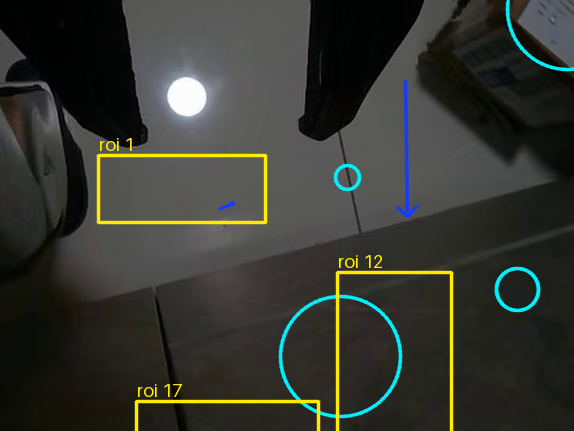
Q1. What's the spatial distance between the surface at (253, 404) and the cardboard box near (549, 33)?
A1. 21.7in

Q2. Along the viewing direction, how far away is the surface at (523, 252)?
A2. 15.2in

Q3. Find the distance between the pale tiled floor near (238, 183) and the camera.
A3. 25.7in

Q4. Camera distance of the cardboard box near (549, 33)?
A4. 23.1in

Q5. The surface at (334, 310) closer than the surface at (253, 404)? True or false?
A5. false

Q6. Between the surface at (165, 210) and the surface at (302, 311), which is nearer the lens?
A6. the surface at (302, 311)

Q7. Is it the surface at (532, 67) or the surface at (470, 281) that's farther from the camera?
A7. the surface at (532, 67)

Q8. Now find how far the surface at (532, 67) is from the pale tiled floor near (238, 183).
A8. 14.6in

